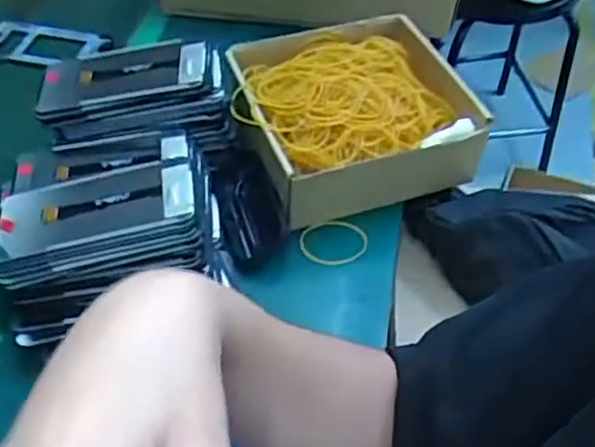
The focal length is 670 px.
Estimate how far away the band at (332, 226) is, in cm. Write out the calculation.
Edges: (298, 243), (368, 243)
True size ≈ 6.3 cm
Apparent size = 368 - 298 = 70 px
Distance = focal length * true size / apparent size = 670 * 6.3 / 70 = 60.3 cm
